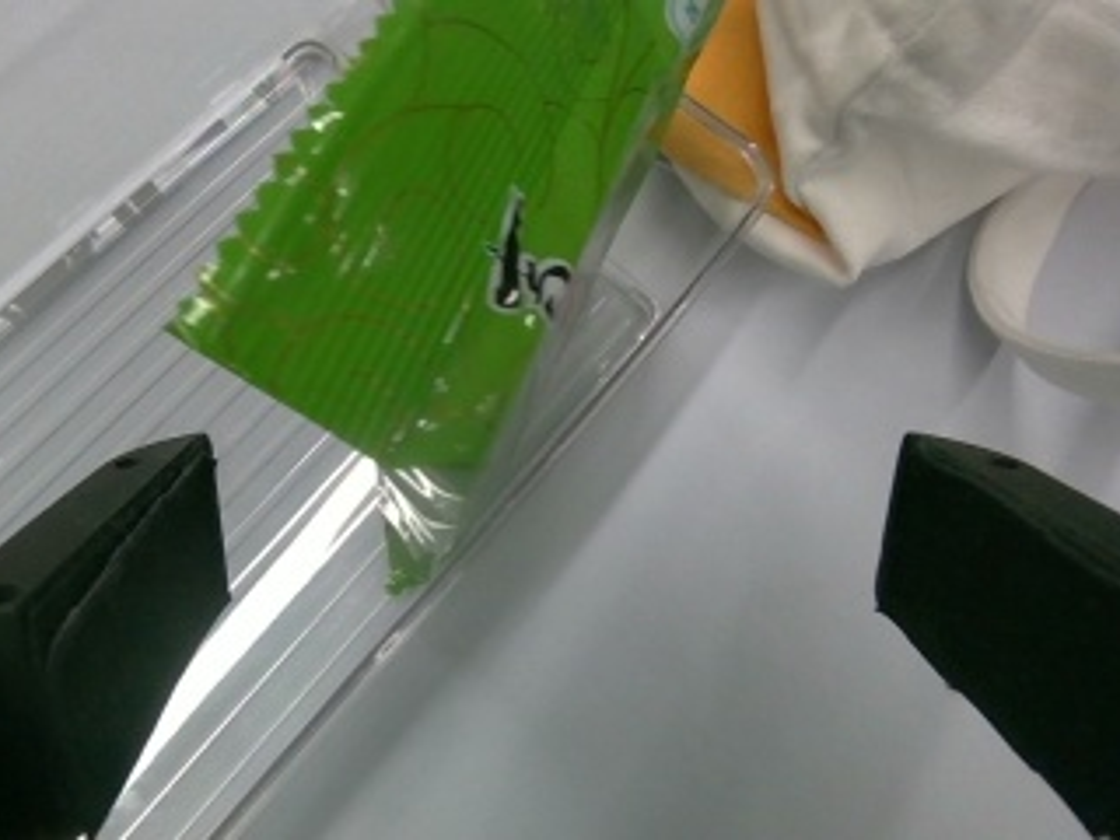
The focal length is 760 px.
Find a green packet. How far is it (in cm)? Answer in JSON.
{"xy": [393, 281], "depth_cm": 7.4}
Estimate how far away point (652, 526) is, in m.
0.211
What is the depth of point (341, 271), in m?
0.071
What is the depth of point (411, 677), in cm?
19.6
